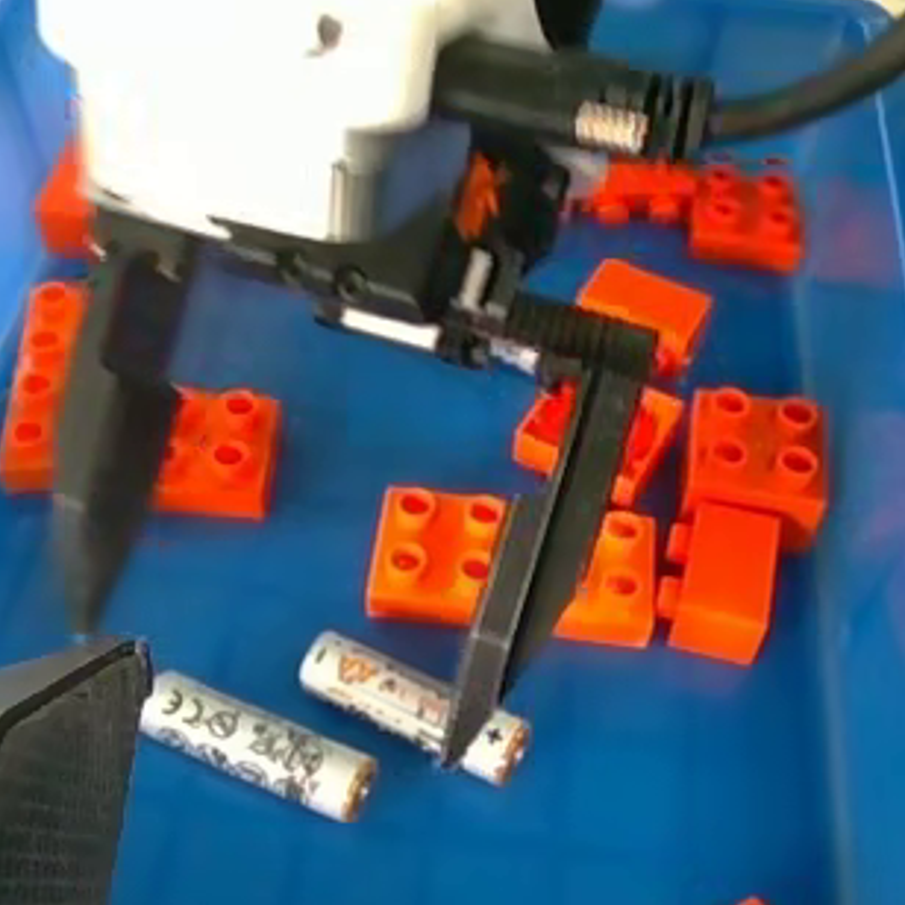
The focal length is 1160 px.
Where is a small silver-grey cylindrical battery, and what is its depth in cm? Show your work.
Location: (189, 718)
Edge pixels: (242, 781), (269, 716)
Size in the image = √((269 - 242)² + (781 - 716)²) = 70 px
Real size ≈ 1.3 cm
Distance = focal length · real size / size in the image = 1160 · 1.3 / 70 = 21.5 cm
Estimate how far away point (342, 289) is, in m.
0.189
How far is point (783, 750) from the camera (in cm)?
22.8
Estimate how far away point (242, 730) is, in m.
0.220
